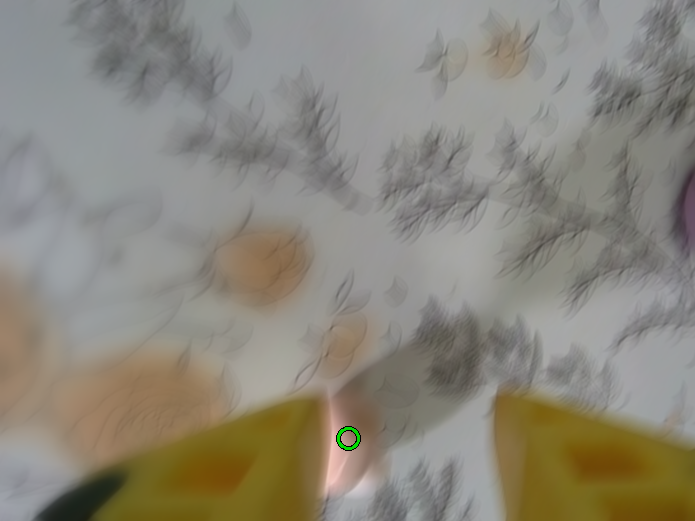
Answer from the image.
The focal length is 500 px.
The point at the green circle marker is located 2.2 centimetres from the end effector's fingertips.
